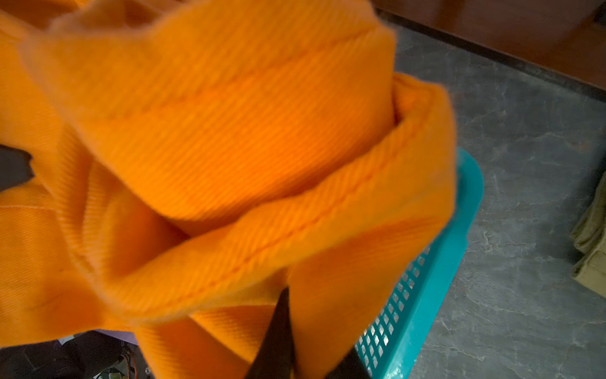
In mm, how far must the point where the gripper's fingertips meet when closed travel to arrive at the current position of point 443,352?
263

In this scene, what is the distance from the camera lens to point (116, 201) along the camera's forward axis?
6.5 cm

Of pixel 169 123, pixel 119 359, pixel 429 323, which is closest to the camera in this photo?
pixel 169 123

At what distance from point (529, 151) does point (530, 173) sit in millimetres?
25

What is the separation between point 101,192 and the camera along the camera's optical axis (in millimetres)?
65

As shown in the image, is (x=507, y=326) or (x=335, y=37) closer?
(x=335, y=37)

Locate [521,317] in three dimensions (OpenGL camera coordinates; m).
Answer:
(0.247, -0.137, -0.238)

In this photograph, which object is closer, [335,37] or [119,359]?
[335,37]

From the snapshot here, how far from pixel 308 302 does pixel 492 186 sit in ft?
0.989

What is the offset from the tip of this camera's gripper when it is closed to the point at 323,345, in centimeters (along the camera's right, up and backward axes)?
(0.1, 1.0, 3.6)

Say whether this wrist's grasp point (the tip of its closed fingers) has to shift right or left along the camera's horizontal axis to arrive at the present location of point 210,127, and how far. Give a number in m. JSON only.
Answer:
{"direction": "left", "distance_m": 0.026}

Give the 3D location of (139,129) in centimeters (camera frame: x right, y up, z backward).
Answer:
(-3.7, 1.2, -4.8)

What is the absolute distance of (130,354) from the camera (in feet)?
1.165

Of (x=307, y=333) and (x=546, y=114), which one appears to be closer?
(x=307, y=333)

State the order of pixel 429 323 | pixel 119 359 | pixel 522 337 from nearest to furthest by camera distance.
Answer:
pixel 429 323 → pixel 522 337 → pixel 119 359

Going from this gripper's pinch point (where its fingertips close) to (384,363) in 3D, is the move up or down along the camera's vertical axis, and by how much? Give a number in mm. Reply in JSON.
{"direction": "down", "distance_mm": 87}

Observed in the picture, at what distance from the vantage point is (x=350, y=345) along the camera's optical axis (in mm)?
60

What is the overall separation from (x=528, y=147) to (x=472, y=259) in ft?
0.461

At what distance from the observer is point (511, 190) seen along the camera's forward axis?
252 mm

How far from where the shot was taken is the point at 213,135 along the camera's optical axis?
50mm

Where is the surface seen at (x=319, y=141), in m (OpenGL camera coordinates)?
(0.005, 0.011, -0.054)

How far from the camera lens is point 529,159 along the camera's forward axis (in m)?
0.250

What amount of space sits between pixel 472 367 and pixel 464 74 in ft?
1.090

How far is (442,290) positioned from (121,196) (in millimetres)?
216

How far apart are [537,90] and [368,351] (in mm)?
340

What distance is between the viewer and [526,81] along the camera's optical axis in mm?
258

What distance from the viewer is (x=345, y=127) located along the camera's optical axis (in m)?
0.055
